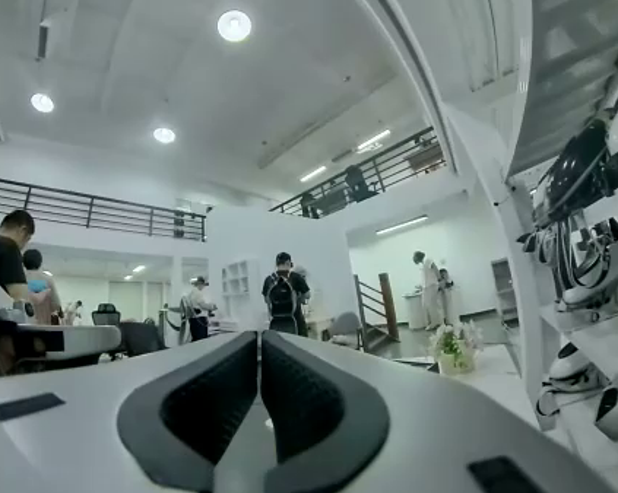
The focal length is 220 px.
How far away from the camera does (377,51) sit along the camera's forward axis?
3979 mm

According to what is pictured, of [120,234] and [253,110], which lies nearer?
[120,234]

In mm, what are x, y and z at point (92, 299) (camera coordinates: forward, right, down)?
(5292, -7187, 2049)

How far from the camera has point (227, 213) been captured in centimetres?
498.7

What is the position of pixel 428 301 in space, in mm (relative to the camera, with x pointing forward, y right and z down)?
(4512, 2521, 1153)

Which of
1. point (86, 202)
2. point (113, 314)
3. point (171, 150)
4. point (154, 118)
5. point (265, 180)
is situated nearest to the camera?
point (113, 314)

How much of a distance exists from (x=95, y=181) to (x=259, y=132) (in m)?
4.77

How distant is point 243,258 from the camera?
436.1cm

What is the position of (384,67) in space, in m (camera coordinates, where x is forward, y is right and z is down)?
(4.443, 2.053, -4.250)

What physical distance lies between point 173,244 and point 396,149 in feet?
19.14

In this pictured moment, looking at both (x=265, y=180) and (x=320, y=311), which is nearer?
(x=320, y=311)

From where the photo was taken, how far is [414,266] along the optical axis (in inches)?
202.28

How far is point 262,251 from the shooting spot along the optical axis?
13.345 feet

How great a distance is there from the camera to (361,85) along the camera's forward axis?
491.0cm

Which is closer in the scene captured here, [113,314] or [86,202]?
[113,314]

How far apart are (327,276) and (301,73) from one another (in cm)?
455.8

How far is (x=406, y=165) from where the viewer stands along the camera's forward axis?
4.41 metres

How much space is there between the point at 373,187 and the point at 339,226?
2293 mm

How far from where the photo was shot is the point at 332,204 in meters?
5.49

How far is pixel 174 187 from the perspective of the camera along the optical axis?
567.5 cm

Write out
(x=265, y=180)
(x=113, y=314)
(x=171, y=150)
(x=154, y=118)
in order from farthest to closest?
1. (x=265, y=180)
2. (x=171, y=150)
3. (x=154, y=118)
4. (x=113, y=314)

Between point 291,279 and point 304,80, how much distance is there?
4731 mm

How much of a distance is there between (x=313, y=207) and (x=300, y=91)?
303.1 centimetres
